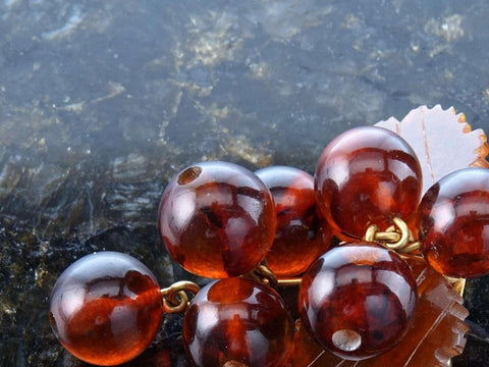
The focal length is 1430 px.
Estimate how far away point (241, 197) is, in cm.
14.1
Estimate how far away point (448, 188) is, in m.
0.14
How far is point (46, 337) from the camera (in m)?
0.15
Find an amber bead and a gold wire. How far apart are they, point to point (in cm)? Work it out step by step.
Amber bead: at (217, 219), depth ≈ 14.1 cm
Gold wire: at (177, 296), depth ≈ 15.3 cm
Gap across the image ≈ 0.9 cm
Depth gap = 15.3 - 14.1 = 1.2 cm
Total distance = √(gap across the image² + depth gap²) = √(0.9² + 1.2²) = 1.5 cm
